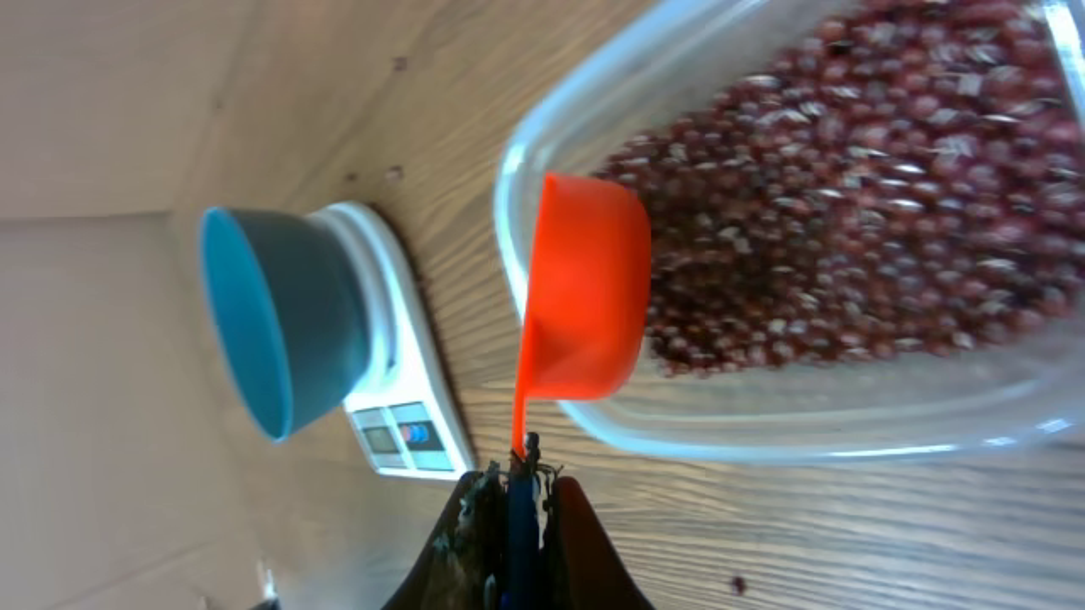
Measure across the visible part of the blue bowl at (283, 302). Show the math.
Real size ≈ 13.7 cm
Edge pixels: (254, 210), (322, 415)
Size in pixels = √((322 − 254)² + (415 − 210)²) = 216 px
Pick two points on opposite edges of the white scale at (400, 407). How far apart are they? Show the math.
Real size ≈ 21.2 cm
Edge pixels: (334, 206), (423, 477)
Size in pixels = √((423 − 334)² + (477 − 206)²) = 285 px
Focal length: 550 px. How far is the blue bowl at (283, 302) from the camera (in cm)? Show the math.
Depth = focal length × real size ÷ size in pixels = 550 × 13.7 ÷ 216 = 34.9 cm
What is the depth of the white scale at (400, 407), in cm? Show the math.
Depth = focal length × real size ÷ size in pixels = 550 × 21.2 ÷ 285 = 40.9 cm
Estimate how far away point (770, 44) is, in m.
0.149
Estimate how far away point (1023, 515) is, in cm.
16.3
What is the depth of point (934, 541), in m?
0.182
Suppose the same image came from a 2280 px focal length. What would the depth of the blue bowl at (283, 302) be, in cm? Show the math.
Depth = focal length × real size ÷ size in pixels = 2280 × 13.7 ÷ 216 = 144.6 cm
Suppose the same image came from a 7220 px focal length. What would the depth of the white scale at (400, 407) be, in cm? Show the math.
Depth = focal length × real size ÷ size in pixels = 7220 × 21.2 ÷ 285 = 537.1 cm
